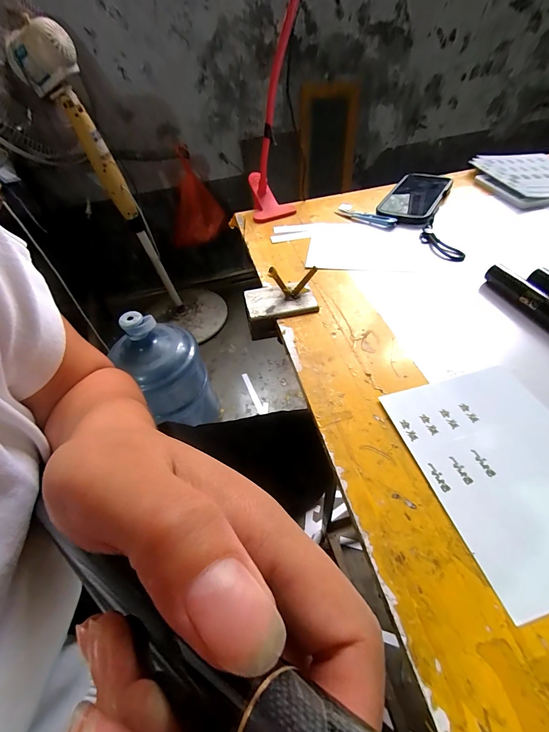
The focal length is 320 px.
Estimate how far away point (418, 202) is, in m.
0.516
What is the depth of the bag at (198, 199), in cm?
134.6
